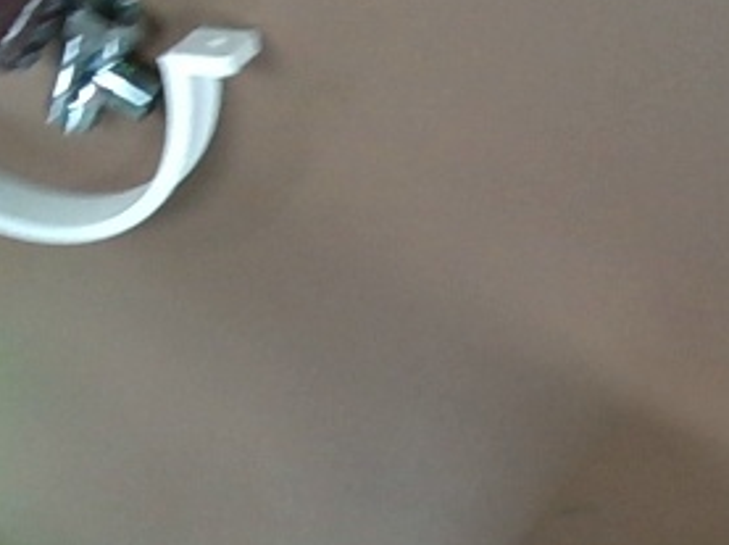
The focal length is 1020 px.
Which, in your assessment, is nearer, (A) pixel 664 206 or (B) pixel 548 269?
(A) pixel 664 206

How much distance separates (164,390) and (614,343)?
0.230 m

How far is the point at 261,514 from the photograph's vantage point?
0.564m

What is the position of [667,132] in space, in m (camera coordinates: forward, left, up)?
(0.361, -0.109, 0.050)

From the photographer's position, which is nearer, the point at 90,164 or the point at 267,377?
the point at 90,164

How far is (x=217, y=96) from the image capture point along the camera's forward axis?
405mm

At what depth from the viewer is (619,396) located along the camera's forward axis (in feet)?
1.445

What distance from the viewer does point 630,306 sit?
41.1 cm

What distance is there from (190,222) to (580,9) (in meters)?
0.193

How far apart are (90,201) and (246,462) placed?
0.538 ft

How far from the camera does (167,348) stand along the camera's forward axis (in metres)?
0.505

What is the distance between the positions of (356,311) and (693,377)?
15.0 centimetres

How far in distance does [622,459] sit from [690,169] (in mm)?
158

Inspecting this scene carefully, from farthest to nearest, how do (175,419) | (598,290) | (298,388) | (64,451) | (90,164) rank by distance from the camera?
(64,451), (175,419), (298,388), (90,164), (598,290)

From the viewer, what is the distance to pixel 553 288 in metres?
0.417

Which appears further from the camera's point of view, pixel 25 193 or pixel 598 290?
pixel 25 193

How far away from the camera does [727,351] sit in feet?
1.344

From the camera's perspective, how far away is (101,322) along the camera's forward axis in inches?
19.93

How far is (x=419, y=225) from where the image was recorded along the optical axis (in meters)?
0.418

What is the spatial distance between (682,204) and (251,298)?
0.647ft

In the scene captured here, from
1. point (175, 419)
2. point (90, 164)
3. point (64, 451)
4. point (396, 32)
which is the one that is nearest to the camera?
point (396, 32)

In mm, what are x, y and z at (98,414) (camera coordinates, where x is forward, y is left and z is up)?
(551, 137, -75)

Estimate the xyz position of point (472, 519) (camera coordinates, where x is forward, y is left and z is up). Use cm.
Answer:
(51.9, -5.6, -12.8)
